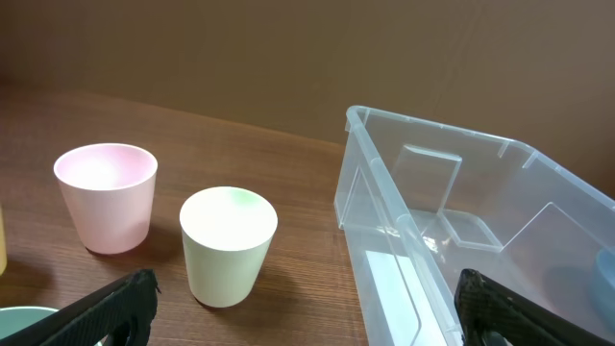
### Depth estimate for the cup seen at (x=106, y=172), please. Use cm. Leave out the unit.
30.2

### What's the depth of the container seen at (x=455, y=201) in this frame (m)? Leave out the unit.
0.476

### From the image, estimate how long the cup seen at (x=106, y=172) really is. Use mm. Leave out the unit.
102

